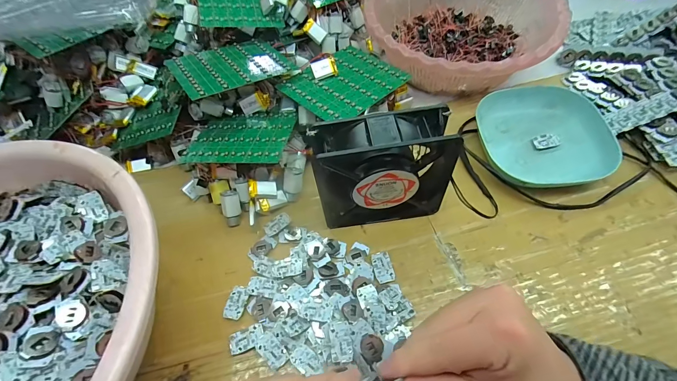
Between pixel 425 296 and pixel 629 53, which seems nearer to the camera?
pixel 425 296

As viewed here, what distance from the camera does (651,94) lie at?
0.369 meters

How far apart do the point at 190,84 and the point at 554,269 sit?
41.7cm

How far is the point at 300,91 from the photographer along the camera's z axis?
36.0 cm

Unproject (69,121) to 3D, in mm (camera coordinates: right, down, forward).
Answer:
(-336, -86, 386)

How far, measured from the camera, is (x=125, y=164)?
395 millimetres

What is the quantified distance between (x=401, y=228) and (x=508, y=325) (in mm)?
168

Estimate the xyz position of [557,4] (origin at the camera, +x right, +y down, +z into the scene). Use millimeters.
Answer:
(284, -241, 401)

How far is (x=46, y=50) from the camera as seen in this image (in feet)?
1.129

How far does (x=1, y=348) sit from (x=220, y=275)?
5.97 inches

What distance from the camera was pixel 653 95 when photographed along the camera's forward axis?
368 millimetres

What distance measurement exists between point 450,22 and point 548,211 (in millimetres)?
320

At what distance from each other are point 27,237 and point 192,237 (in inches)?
5.12

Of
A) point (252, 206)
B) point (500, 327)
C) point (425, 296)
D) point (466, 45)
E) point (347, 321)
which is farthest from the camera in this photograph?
point (466, 45)

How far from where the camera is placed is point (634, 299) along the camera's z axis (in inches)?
10.67

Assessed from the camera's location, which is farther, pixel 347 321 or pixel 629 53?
pixel 629 53

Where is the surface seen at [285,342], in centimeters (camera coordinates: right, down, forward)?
(-4.6, 13.1, 26.6)

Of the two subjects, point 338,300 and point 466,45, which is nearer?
point 338,300

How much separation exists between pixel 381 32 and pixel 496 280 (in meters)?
0.317

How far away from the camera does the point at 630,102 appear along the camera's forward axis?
0.374m

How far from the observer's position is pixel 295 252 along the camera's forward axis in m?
0.311

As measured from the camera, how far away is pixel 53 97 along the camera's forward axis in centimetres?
38.4

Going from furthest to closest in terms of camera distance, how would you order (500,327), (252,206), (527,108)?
(527,108) > (252,206) > (500,327)
